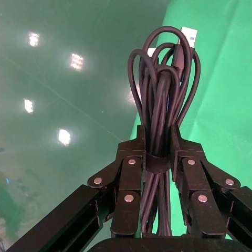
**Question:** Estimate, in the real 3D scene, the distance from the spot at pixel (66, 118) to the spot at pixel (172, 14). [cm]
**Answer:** ~35.9 cm

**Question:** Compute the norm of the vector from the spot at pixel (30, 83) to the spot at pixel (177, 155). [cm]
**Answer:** ~63.9 cm

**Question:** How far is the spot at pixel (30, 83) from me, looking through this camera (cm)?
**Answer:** ~67.7 cm

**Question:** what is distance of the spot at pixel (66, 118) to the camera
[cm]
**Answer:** ~58.8 cm

